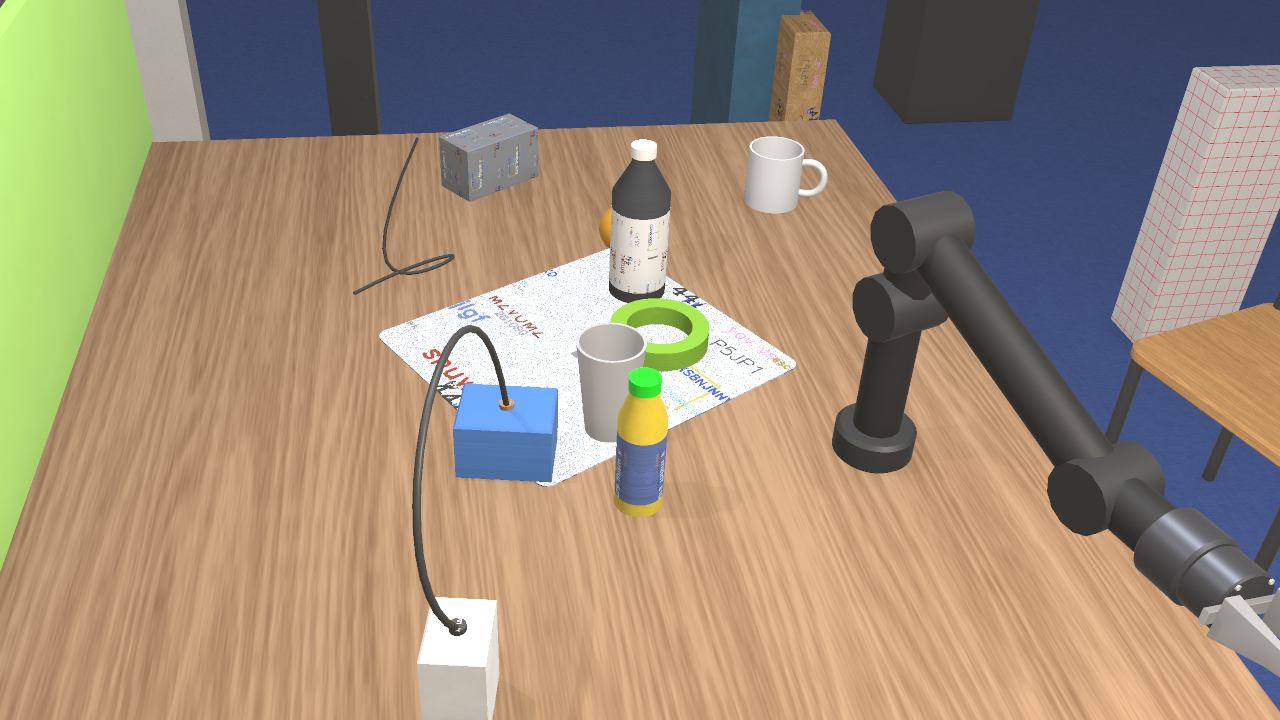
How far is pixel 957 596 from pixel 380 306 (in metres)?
0.741

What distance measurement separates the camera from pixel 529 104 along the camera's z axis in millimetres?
4226

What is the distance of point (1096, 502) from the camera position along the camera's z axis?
3.148ft

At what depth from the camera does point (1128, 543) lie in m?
0.946

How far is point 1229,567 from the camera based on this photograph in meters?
0.868

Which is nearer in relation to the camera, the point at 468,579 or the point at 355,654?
the point at 355,654

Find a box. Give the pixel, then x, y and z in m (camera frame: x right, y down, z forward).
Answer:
(489, 156), at (-0.206, -0.279, 1.622)

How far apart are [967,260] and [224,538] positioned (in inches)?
28.15

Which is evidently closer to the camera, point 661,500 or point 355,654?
point 355,654

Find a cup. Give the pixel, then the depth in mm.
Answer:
(607, 375), 1159 mm

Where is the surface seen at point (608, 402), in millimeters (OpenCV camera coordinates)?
(-31, 42, 1183)

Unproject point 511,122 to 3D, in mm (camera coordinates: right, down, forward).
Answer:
(-182, -335, 1673)

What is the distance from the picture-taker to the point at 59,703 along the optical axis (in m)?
0.929

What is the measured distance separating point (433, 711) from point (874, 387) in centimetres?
52.7

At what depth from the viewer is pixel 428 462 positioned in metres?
1.183

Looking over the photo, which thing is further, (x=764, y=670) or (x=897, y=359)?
(x=897, y=359)

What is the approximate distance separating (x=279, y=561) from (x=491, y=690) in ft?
0.880

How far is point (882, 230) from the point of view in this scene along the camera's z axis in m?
1.070

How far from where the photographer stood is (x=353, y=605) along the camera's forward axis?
3.363ft
